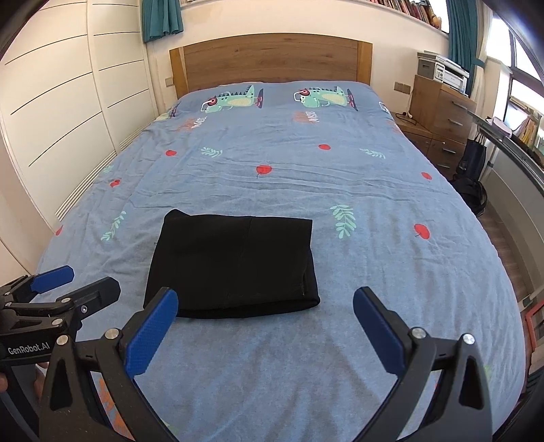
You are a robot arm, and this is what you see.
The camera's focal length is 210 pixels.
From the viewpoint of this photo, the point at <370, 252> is 13.2 inches away.
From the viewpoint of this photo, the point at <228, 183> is 19.3 inches away.
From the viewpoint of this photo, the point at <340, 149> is 23.9 inches away.
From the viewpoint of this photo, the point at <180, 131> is 31.6 inches away.
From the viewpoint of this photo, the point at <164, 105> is 58.0 inches away.
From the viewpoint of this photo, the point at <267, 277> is 10.5 inches away.
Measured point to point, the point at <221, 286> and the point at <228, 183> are 11.5 inches apart.
